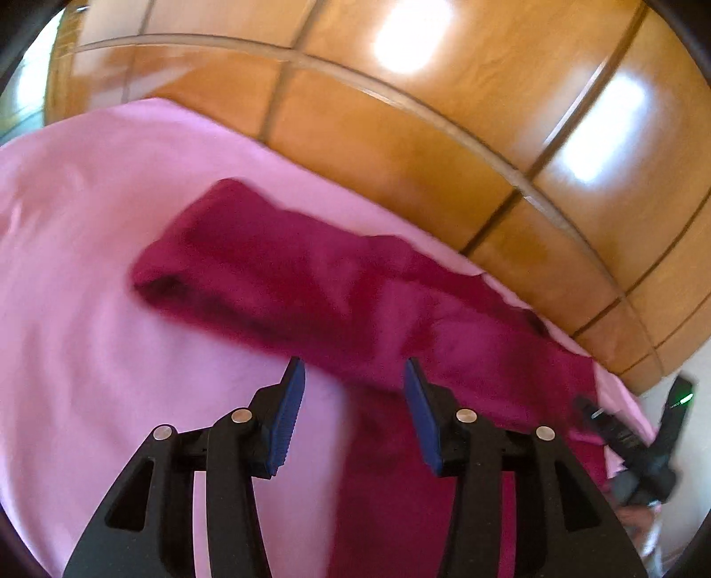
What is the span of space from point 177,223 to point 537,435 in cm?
21.0

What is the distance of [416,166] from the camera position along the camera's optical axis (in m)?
0.405

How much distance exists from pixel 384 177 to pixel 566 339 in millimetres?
512

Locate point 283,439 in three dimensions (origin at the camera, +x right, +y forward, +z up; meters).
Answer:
(-0.023, 0.077, -0.044)

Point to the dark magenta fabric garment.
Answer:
(320, 284)

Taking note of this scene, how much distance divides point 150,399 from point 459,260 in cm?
44.8

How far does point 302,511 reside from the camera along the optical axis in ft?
0.347

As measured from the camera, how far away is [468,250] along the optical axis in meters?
0.482

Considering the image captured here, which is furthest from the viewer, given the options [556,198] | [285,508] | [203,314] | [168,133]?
[556,198]

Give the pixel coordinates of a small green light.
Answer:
(681, 401)

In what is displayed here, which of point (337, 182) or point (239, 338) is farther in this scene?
point (337, 182)

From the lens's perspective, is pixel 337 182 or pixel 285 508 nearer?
pixel 285 508

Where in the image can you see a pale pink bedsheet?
[80,275]

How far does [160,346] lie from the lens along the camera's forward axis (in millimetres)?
122

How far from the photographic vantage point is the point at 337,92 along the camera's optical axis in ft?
1.122

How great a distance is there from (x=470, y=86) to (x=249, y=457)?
1.553 ft

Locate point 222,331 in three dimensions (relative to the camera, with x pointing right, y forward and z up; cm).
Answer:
(-7.8, 14.8, -1.9)

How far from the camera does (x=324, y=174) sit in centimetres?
43.6

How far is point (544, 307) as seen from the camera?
20.62 inches

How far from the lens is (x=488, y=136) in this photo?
34.2 centimetres
